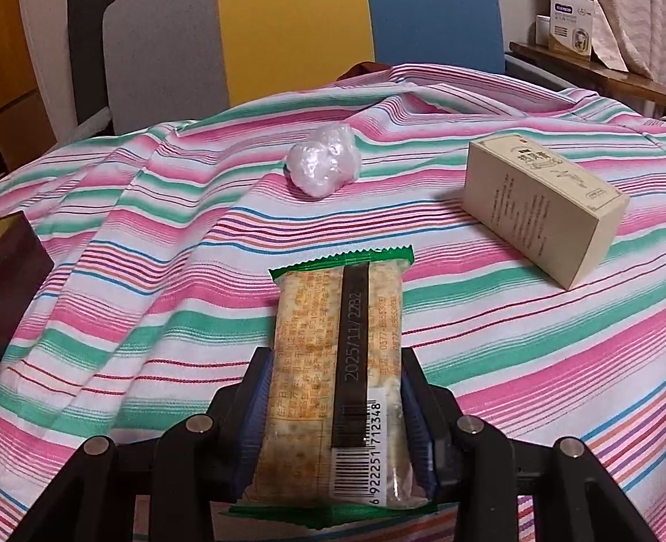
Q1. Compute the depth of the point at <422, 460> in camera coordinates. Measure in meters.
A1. about 0.075m

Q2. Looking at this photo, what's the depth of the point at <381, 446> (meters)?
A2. about 0.089m

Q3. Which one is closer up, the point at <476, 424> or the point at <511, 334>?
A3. the point at <476, 424>

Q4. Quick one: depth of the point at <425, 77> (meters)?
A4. about 0.381m

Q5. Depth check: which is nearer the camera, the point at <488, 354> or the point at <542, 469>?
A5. the point at <542, 469>

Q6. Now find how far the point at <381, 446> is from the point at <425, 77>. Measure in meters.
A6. about 0.422m

